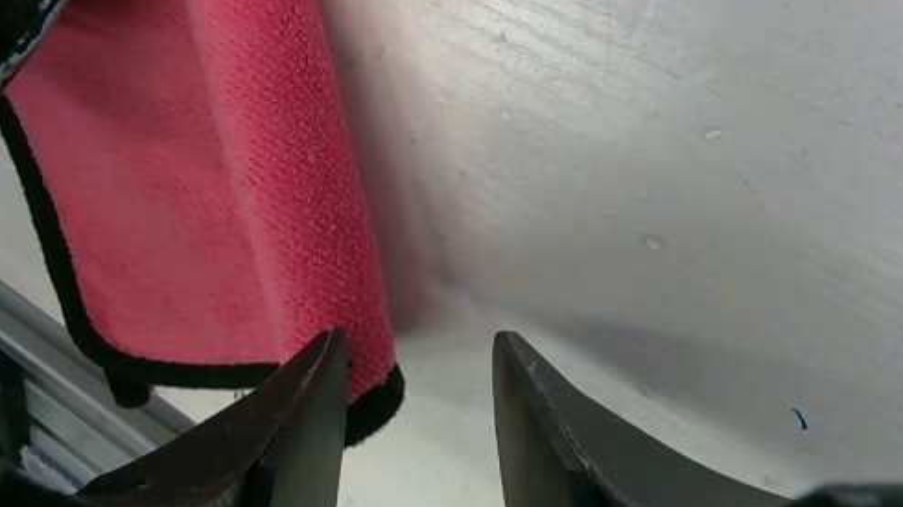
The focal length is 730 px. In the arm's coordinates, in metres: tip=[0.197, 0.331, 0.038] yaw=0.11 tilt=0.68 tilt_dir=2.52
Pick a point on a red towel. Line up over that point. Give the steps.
Red towel: at (179, 142)
Going straight down, the gripper lands at: (482, 292)
Gap right in the image ≈ -0.078 m
Gap up in the image ≈ 0.029 m
Image right, in the arm's axes = (cos(yaw), sin(yaw)) = (cos(0.11), sin(0.11)) = (0.994, 0.110)
Image up, in the arm's axes = (-sin(yaw), cos(yaw)) = (-0.110, 0.994)
Move = gap right · image right + gap up · image up = -0.078 · (0.994, 0.110) + 0.029 · (-0.110, 0.994) = (-0.081, 0.020) m
Target = tip + move = (0.197, 0.331) + (-0.081, 0.020) = (0.116, 0.351) m
Distance to move = √((-0.081)² + 0.020²) = 0.083 m
Lined up to begin with (within 0.02 m)? 0.083 ≥ 0.02, so no
